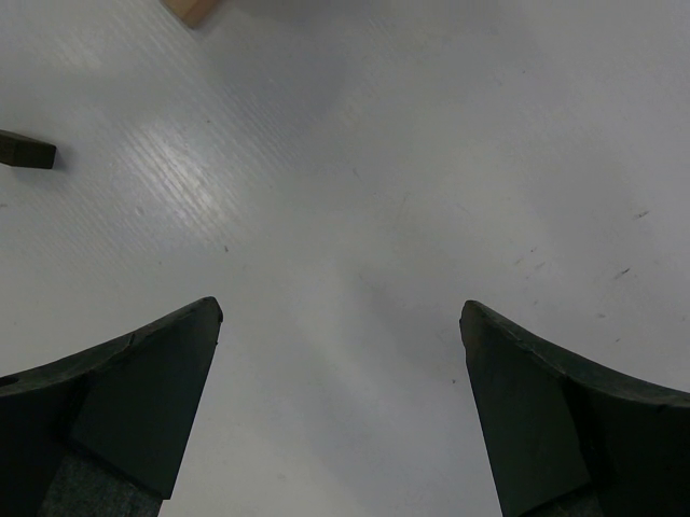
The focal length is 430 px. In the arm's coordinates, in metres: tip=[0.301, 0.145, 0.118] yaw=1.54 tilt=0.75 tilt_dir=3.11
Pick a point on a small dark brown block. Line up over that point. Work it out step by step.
Small dark brown block: at (19, 151)
Spot straight below the gripper: (347, 263)
Error right in the picture: about -0.174 m
Error up in the picture: about 0.065 m
Picture right, in the arm's axes = (cos(yaw), sin(yaw)) = (cos(1.54), sin(1.54)) = (0.031, 1.000)
Picture up, in the arm's axes = (-sin(yaw), cos(yaw)) = (-1.000, 0.031)
Move = error right * picture right + error up * picture up = -0.174 * (0.031, 1.000) + 0.065 * (-1.000, 0.031) = (-0.070, -0.172) m
Goal = tip + move = (0.301, 0.145) + (-0.070, -0.172) = (0.231, -0.027) m
Length of the move = sqrt((-0.070)^2 + (-0.172)^2) = 0.186 m
Lined up to begin with (within 0.02 m)? 0.186 >= 0.02, so no
